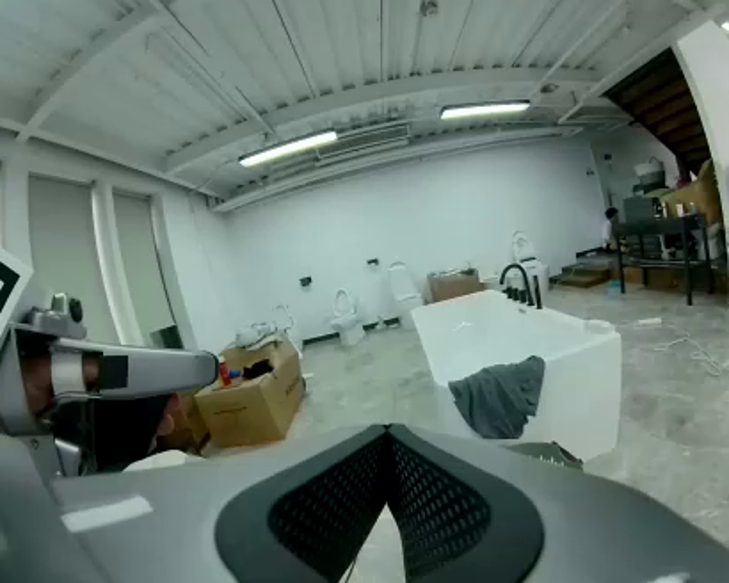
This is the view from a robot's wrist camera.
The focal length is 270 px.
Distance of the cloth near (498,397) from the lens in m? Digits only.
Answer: 0.75
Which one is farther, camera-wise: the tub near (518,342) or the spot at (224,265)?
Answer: spot at (224,265)
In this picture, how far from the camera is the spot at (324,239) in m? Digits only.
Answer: 4.22
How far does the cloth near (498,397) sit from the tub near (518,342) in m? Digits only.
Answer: 0.89
